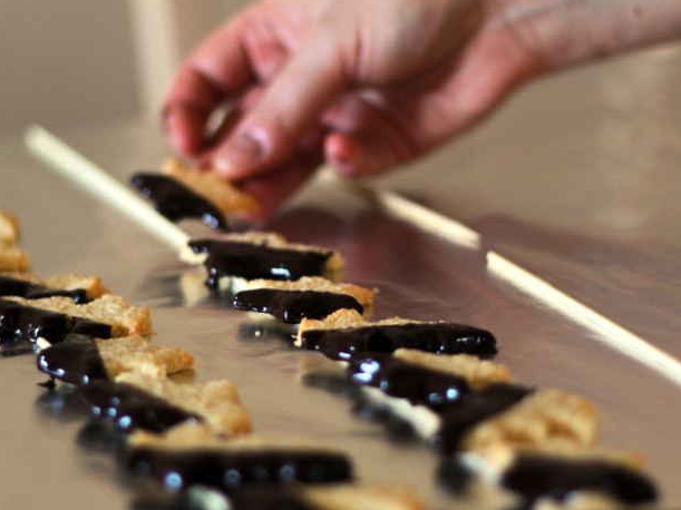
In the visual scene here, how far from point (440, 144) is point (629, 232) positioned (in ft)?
1.20

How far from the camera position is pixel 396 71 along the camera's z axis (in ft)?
4.38

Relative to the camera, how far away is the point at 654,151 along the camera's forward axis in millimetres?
1348

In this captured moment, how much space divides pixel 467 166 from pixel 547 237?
305 millimetres

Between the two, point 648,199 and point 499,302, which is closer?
point 499,302

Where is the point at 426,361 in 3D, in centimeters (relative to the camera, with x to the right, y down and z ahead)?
(6, 7, 74)

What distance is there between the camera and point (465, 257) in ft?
3.46

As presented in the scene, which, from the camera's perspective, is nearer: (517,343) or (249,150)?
(517,343)

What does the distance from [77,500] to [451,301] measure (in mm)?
423

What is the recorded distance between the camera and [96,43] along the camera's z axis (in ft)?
11.1

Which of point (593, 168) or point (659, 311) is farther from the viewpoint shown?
point (593, 168)

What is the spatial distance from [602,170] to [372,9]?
319 mm

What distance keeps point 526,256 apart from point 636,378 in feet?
0.91

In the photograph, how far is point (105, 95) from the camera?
3.46 m

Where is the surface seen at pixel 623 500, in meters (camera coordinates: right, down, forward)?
(0.14, 0.12, 0.57)

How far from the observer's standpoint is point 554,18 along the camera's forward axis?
1.38 m

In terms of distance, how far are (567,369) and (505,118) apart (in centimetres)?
85

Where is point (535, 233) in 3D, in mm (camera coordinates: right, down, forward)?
(189, -21, 1108)

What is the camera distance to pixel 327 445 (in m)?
0.65

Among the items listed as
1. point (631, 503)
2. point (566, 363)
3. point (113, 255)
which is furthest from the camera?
point (113, 255)

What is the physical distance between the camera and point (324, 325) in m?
0.82

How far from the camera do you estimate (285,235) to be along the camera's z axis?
46.1 inches

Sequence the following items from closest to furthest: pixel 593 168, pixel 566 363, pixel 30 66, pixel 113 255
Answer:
pixel 566 363
pixel 113 255
pixel 593 168
pixel 30 66
